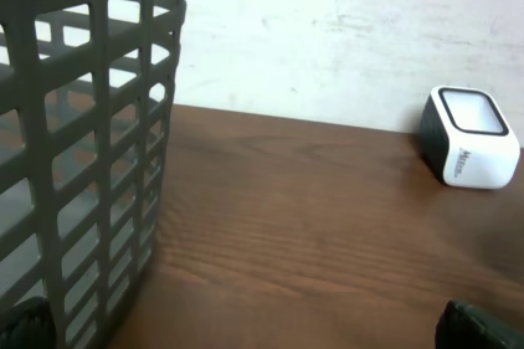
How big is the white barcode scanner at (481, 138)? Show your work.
Actual size ≈ 11.9 cm
Opposite edges: (418, 133), (517, 142)
Size in pixels = √((517 − 418)² + (142 − 133)²) = 99 px
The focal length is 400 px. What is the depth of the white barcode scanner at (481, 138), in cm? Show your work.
Distance = focal length × actual size / size in pixels = 400 × 11.9 / 99 = 48.1 cm
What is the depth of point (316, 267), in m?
0.351
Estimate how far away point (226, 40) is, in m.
0.572
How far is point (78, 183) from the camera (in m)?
0.158
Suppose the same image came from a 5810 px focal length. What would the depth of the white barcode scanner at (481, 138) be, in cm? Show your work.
Distance = focal length × actual size / size in pixels = 5810 × 11.9 / 99 = 698.4 cm
